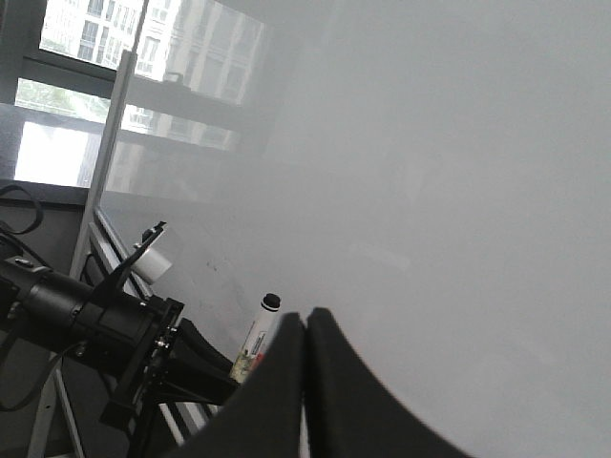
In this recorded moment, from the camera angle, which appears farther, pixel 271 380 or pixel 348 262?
pixel 348 262

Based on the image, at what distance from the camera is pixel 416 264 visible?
0.354 m

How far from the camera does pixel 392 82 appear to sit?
381mm

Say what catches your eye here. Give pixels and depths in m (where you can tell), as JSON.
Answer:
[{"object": "window", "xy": [87, 96]}, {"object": "whiteboard", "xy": [458, 190], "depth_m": 0.329}]

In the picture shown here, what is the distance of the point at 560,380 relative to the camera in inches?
10.92

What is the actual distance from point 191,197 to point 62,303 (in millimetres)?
307

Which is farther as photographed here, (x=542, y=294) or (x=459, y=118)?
(x=459, y=118)

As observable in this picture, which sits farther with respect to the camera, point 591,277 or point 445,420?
point 445,420

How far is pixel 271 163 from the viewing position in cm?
50.6

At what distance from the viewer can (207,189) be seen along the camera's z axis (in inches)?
24.05

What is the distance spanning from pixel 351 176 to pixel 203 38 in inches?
14.42

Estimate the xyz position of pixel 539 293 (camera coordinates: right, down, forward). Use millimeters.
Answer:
(139, 45, 284)

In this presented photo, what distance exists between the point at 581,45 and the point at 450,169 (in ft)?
0.351

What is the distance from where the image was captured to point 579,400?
0.270m

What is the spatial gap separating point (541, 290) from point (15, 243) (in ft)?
1.243

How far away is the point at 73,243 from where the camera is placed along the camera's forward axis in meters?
1.005

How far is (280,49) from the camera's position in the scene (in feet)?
1.667

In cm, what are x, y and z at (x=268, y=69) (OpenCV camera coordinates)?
(-4.5, -16.7, 52.2)
